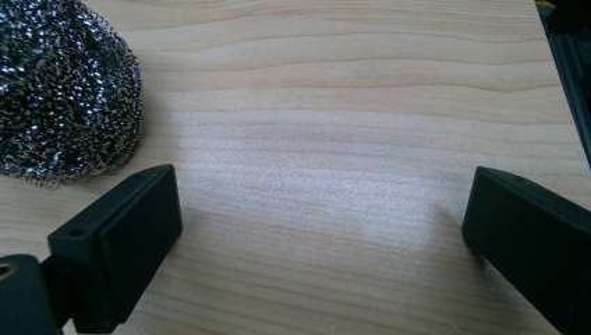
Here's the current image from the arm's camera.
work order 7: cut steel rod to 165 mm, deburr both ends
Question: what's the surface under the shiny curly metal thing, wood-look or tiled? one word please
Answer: wood-look

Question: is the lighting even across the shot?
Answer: not quite, there's a soft sheen in the middle and it gets darker toward the bottom.

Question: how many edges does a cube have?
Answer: a cube has 12 edges.

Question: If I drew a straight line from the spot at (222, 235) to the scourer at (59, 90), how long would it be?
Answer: 6.0 cm

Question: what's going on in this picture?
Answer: a gripper with two black fingers is open over a pale wood-grain surface, with a shiny metal scourer off to the upper left.

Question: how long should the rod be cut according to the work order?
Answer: the rod should be cut to 165 mm.

